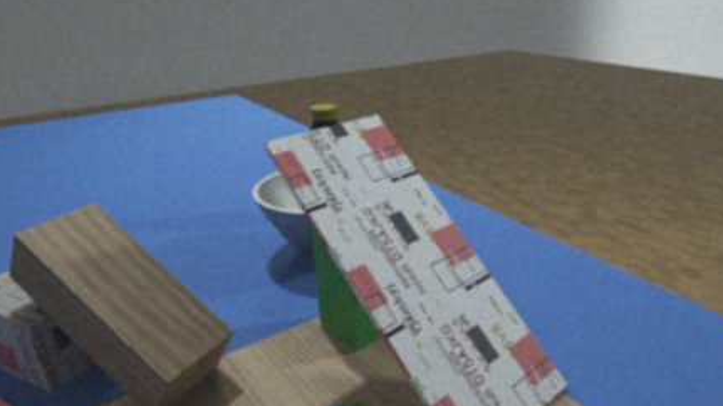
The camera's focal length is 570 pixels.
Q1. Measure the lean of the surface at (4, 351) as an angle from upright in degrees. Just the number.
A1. 0

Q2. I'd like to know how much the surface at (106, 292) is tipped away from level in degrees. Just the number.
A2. 33

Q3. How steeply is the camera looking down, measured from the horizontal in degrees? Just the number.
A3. 22

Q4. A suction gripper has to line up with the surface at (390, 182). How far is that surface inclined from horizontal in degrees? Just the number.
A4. 41

